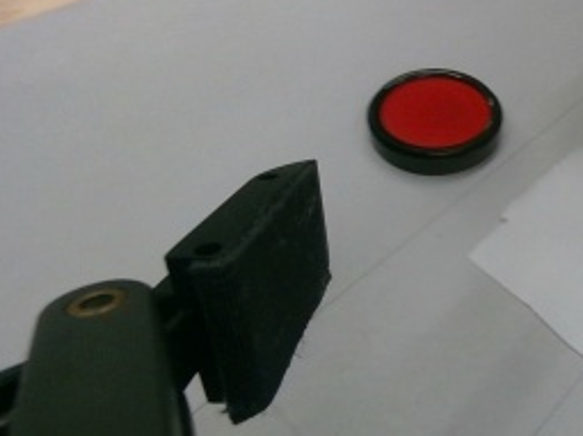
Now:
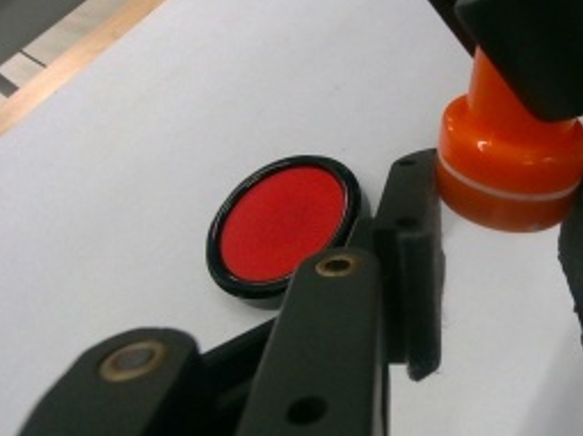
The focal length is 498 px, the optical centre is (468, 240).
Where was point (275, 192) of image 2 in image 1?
[430, 90]
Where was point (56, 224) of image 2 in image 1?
[204, 64]
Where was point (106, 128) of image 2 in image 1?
[252, 4]
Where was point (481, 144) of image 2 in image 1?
out of view
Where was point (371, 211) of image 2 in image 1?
[502, 127]
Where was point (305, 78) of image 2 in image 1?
[444, 20]
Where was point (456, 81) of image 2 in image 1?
[573, 59]
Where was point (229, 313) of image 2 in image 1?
[376, 167]
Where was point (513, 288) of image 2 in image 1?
out of view
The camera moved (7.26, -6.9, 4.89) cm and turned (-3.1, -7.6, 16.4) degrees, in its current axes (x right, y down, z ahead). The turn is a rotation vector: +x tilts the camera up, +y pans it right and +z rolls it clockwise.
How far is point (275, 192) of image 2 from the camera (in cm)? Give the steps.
Same point in image 1: (430, 90)
Lens distortion: small
With the camera's turn undone = (430, 90) rotated by (3.1, 7.6, -16.4) degrees = (450, 69)
Disparity in x = 450 - 275 = 175 px
Pixels from centre = 450 - 468 = -18 px
Depth = (focal length * move right - pixels from centre * move ahead) / disparity = (498 * 7.26 - (-18) * 4.89) / 175 = (3615.48 - (-88.02)) / 175 = 3703.5 / 175 = 21.2 cm
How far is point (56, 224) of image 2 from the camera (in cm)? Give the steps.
Same point in image 1: (204, 64)
Lens distortion: too large to triangulate
Estimated depth: about 25.5 cm
